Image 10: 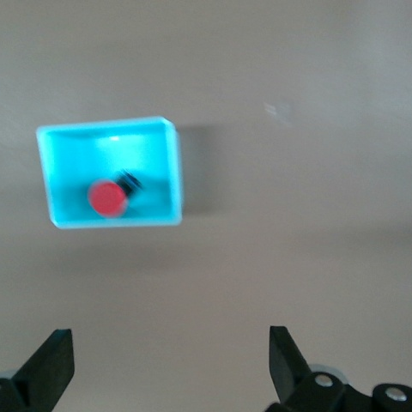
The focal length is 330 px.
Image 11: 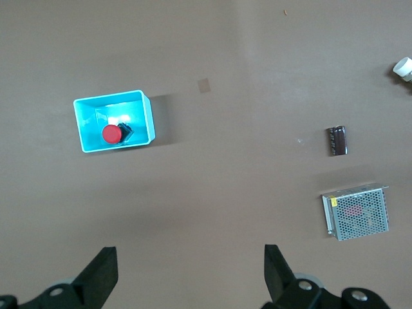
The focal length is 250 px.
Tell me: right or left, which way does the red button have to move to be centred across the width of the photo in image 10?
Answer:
right
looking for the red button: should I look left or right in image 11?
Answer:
left
